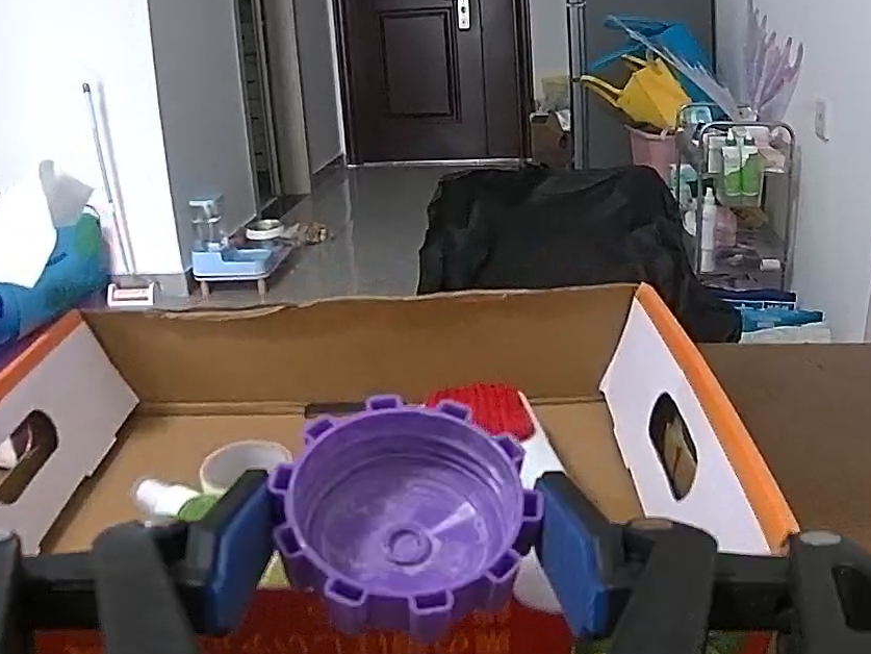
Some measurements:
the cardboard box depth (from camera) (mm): 426
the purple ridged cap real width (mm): 46
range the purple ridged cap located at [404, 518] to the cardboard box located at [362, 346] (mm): 285
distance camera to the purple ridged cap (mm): 143
